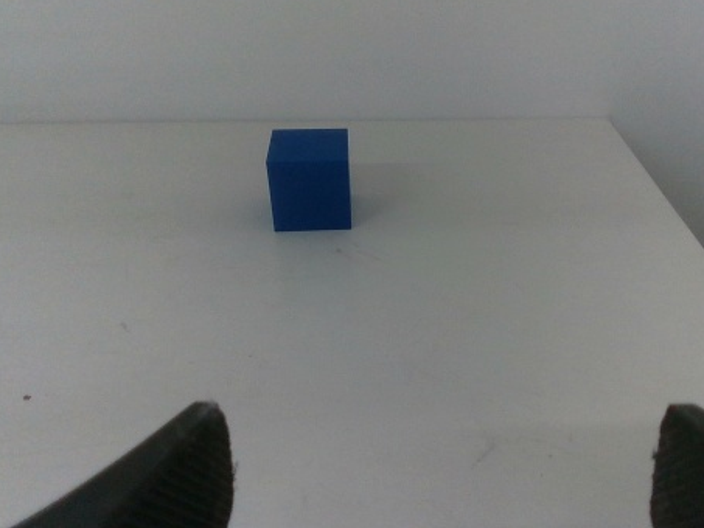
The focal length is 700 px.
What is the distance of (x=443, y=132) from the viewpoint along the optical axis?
2.025ft

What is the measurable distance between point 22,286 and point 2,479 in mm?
153

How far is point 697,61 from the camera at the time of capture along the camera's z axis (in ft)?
2.029

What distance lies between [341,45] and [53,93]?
0.845 feet

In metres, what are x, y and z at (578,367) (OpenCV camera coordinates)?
(0.115, 0.053, 0.350)

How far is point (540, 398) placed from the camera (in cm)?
33.2

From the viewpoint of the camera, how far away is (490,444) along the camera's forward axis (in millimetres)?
309

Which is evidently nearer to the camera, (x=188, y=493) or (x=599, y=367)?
(x=188, y=493)

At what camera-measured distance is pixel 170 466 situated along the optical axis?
94mm

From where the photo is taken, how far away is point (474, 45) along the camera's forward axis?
0.614 meters

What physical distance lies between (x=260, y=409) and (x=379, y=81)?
384 millimetres

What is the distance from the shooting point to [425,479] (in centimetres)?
29.5

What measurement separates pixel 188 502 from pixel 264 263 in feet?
1.139

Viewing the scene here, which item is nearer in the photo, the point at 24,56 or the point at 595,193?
the point at 595,193

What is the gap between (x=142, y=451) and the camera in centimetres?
9.8

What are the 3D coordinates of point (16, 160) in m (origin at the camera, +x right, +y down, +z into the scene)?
(-0.267, -0.082, 0.582)

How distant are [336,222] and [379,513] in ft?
0.760

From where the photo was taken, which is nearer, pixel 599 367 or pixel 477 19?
pixel 599 367

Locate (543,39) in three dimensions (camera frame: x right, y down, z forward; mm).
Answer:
(168, -198, 611)

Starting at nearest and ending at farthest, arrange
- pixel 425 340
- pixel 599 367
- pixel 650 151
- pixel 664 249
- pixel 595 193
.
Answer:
pixel 599 367 → pixel 425 340 → pixel 664 249 → pixel 595 193 → pixel 650 151

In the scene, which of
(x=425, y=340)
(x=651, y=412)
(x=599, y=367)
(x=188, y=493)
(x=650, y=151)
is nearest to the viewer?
(x=188, y=493)

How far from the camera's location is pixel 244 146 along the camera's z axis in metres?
0.599

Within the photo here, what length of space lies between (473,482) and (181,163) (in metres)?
0.379
